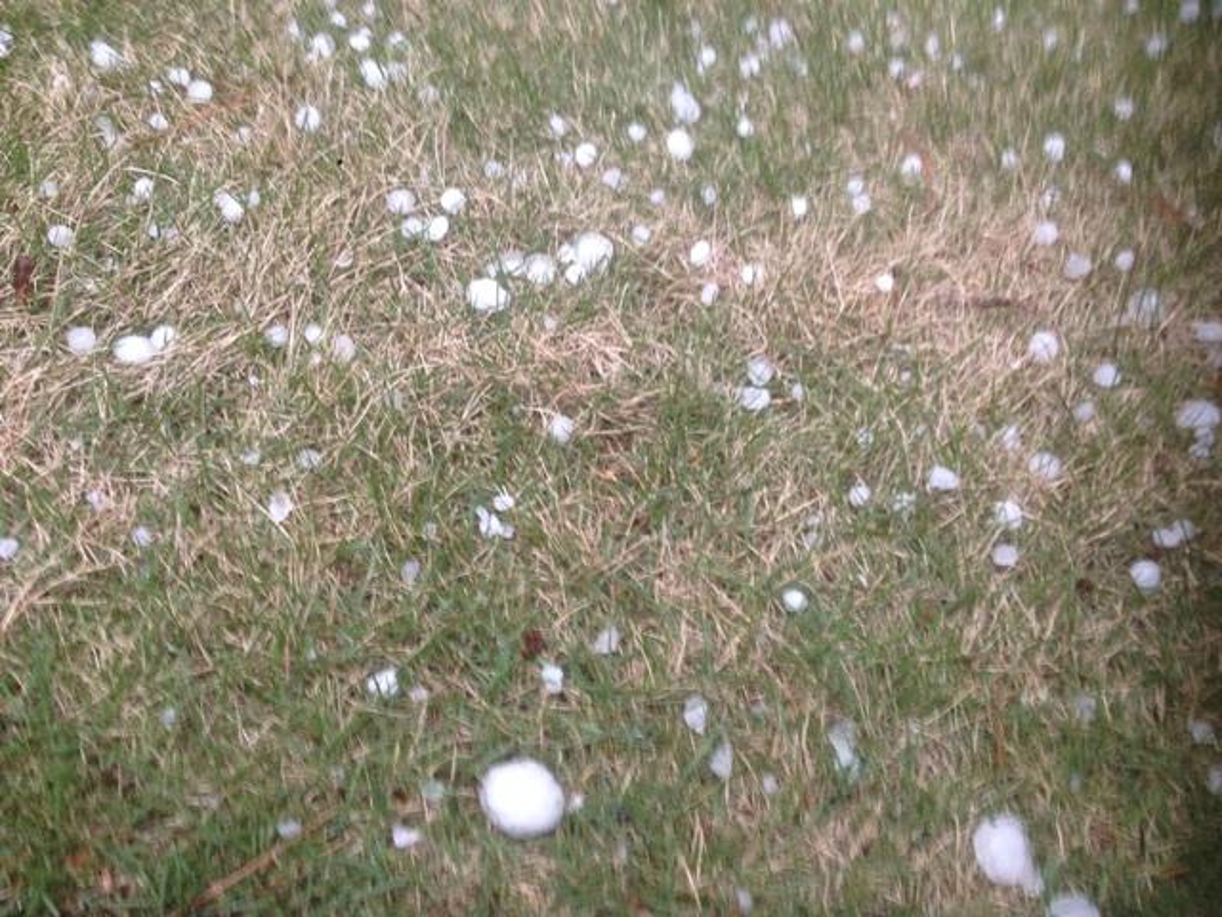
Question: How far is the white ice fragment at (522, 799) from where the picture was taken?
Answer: About 555 mm

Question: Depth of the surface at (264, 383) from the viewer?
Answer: About 652 mm

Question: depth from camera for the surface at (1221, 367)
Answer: About 677 mm

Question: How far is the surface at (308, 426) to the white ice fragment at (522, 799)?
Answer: About 174 mm

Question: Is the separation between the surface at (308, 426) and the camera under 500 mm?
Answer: No

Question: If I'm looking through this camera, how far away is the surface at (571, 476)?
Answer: About 637 mm

